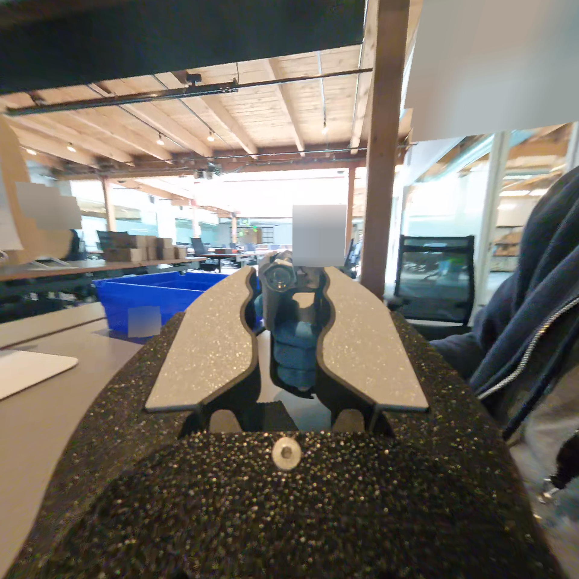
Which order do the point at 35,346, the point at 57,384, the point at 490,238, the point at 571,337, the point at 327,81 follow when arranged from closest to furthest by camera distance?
the point at 571,337 < the point at 57,384 < the point at 35,346 < the point at 490,238 < the point at 327,81

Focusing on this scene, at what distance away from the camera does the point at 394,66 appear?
155.7cm

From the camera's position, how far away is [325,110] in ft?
14.771

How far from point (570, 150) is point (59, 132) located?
25.032 ft

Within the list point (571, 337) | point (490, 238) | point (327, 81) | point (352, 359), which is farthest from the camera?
point (327, 81)

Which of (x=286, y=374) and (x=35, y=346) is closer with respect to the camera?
(x=286, y=374)

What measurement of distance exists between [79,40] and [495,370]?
11.681 feet

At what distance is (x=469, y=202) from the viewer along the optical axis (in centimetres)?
297.5

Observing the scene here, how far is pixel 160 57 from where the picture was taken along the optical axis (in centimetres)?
202.0

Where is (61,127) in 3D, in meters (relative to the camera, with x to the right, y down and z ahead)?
(-4.575, -3.256, 4.871)

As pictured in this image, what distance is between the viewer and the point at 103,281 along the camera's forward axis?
462 mm

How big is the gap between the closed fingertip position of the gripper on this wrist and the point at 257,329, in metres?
0.387

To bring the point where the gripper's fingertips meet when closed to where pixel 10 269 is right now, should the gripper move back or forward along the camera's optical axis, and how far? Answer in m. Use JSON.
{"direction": "forward", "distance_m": 1.334}

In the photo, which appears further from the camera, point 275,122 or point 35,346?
point 275,122

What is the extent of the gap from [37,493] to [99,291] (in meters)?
0.383

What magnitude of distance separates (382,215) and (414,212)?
3932mm

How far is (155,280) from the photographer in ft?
1.981

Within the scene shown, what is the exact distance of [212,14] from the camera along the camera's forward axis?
6.173 ft

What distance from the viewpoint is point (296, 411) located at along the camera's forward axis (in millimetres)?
262

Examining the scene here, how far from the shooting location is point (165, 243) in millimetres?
2842

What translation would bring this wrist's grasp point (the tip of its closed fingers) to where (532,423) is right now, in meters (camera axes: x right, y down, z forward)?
(0.183, 0.112, 0.040)

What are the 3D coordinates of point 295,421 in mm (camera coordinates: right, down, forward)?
(6, 133, 246)

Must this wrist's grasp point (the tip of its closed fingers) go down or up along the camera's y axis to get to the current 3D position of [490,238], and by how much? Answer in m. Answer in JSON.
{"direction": "up", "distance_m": 0.535}

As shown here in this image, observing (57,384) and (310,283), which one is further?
(57,384)

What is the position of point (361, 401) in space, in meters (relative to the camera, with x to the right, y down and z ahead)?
(0.019, 0.029, 0.063)

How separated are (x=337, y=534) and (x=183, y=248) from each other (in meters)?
3.427

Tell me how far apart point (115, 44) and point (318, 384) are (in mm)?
3260
